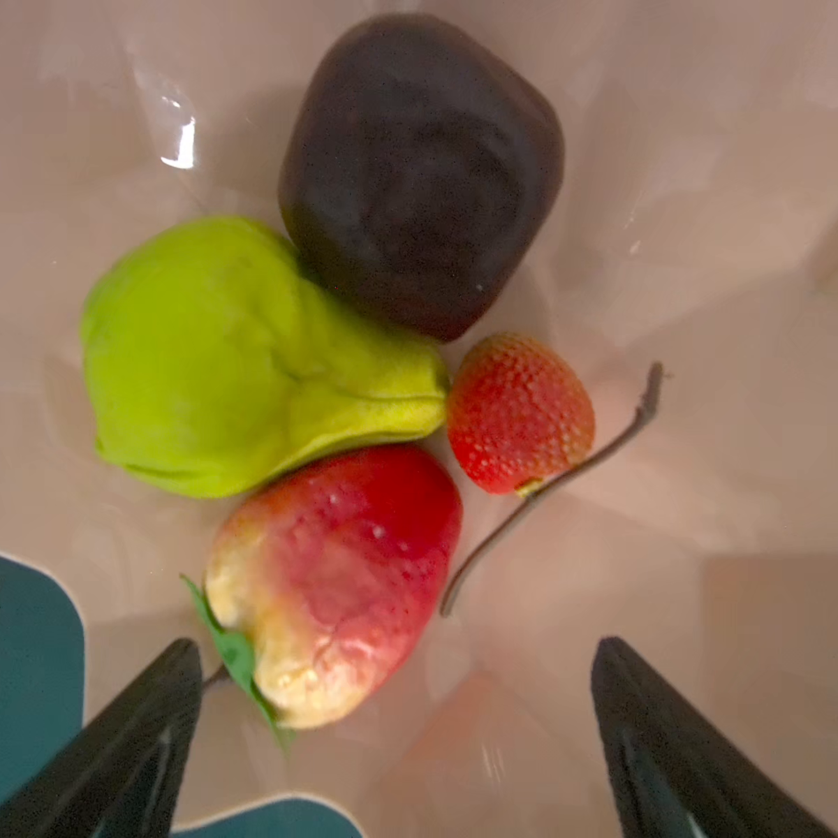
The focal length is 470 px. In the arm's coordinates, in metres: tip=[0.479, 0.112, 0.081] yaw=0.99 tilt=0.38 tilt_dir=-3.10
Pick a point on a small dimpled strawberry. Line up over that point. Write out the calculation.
Small dimpled strawberry: at (521, 408)
Going straight down, the gripper lands at: (410, 625)
Gap right in the picture ~ 0.025 m
Gap up in the picture ~ 0.048 m
Picture right, in the arm's axes = (cos(yaw), sin(yaw)) = (cos(0.99), sin(0.99)) = (0.549, 0.836)
Picture up, in the arm's axes = (-sin(yaw), cos(yaw)) = (-0.836, 0.549)
Move = gap right * picture right + gap up * picture up = 0.025 * (0.549, 0.836) + 0.048 * (-0.836, 0.549) = (-0.026, 0.047) m
New position = tip + move = (0.479, 0.112) + (-0.026, 0.047) = (0.453, 0.159) m
Length of the move = sqrt((-0.026)**2 + 0.047**2) = 0.054 m
Lined up before moving (within 0.02 m)? 0.054 >= 0.02, so no
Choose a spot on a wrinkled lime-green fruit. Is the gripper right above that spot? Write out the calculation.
Wrinkled lime-green fruit: at (241, 376)
Going straight down, the gripper lands at: (410, 625)
Gap right in the picture ~ -0.032 m
Gap up in the picture ~ 0.057 m
Picture right, in the arm's axes = (cos(yaw), sin(yaw)) = (cos(0.99), sin(0.99)) = (0.549, 0.836)
Picture up, in the arm's axes = (-sin(yaw), cos(yaw)) = (-0.836, 0.549)
Move = gap right * picture right + gap up * picture up = -0.032 * (0.549, 0.836) + 0.057 * (-0.836, 0.549) = (-0.065, 0.005) m
New position = tip + move = (0.479, 0.112) + (-0.065, 0.005) = (0.414, 0.117) m
Length of the move = sqrt((-0.065)**2 + 0.005**2) = 0.065 m
Lined up (within 0.02 m)? 0.065 >= 0.02, so no
